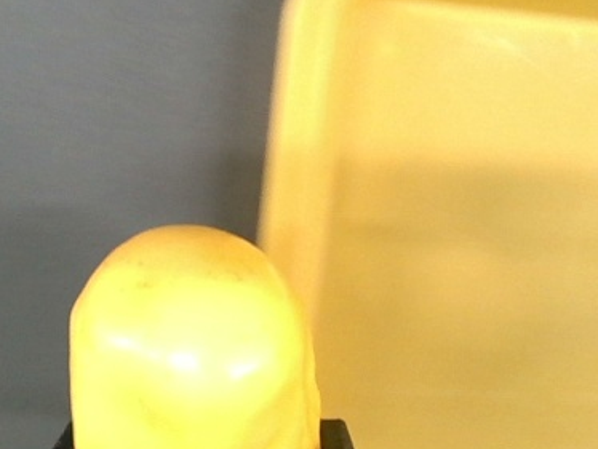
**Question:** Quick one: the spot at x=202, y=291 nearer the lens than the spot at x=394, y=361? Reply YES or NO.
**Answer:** YES

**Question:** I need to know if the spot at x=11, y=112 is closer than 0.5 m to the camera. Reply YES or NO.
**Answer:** YES

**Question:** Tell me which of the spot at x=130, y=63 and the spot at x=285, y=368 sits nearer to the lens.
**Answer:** Measured from the camera, the closer of the spot at x=130, y=63 and the spot at x=285, y=368 is the spot at x=285, y=368.

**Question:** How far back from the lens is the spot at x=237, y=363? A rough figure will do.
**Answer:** Seen from the camera, the spot at x=237, y=363 lies at a depth of 0.12 m.

